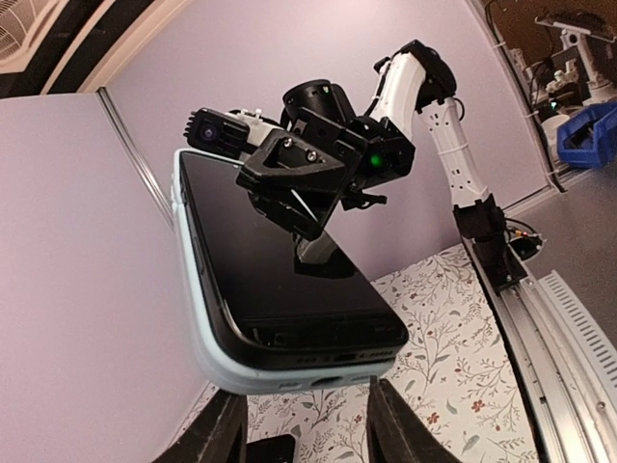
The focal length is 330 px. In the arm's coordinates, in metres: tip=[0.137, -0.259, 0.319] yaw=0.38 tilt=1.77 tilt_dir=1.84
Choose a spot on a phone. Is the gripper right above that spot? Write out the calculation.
Phone: at (287, 313)
Spot straight below the gripper: (306, 393)
Gap right in the image: about 0.009 m (measured parallel to the ground, though from here the point appears left of the landing spot)
Gap up in the image: about 0.005 m
Image right, in the arm's axes = (cos(yaw), sin(yaw)) = (cos(0.38), sin(0.38)) = (0.929, 0.371)
Image up, in the arm's axes = (-sin(yaw), cos(yaw)) = (-0.371, 0.929)
Move = gap right * image right + gap up * image up = 0.009 * (0.929, 0.371) + 0.005 * (-0.371, 0.929) = (0.007, 0.008) m
Goal = tip + move = (0.137, -0.259) + (0.007, 0.008) = (0.144, -0.251) m
Length of the move = sqrt(0.007^2 + 0.008^2) = 0.011 m
Lined up (within 0.02 m)? 0.011 < 0.02, so yes
